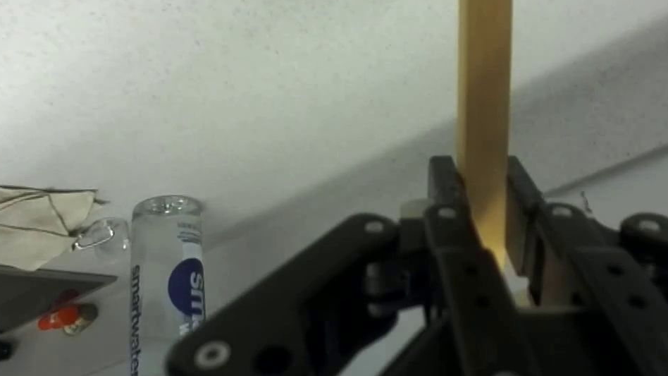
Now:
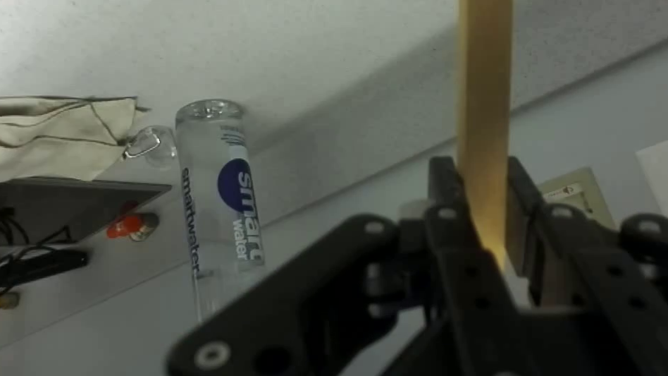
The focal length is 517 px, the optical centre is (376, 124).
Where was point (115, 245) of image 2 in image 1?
[45, 338]
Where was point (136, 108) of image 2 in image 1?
[94, 200]
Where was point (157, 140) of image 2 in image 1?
[110, 232]
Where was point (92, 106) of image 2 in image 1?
[50, 198]
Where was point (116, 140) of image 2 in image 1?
[68, 231]
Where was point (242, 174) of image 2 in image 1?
[194, 275]
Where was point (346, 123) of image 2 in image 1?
[304, 223]
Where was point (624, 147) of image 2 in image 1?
hidden
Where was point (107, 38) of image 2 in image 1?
[78, 135]
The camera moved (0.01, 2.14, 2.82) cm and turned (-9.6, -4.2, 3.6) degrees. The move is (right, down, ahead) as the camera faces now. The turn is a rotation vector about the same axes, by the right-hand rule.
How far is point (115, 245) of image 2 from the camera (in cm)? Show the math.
Same point in image 1: (45, 338)
Lens distortion: small
With the camera's turn undone = (45, 338) rotated by (9.6, 4.2, -3.6) degrees = (122, 253)
Disparity in y = 253 - 245 = 8 px, too small to triangulate
Depth ~ 99.5 cm
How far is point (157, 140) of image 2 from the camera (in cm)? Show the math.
Same point in image 1: (110, 232)
Lens distortion: small
With the camera's turn undone = (110, 232) rotated by (9.6, 4.2, -3.6) degrees = (166, 156)
Disparity in y = 156 - 140 = 16 px
Pixels from centre = 156 - 124 = 32 px
Depth = (focal length * move down - pixels from centre * move ahead) / disparity = (517 * 2.14 - 32 * 2.82) / 16 = (1106.38 - 90.24) / 16 = 1016.14 / 16 = 63.5 cm
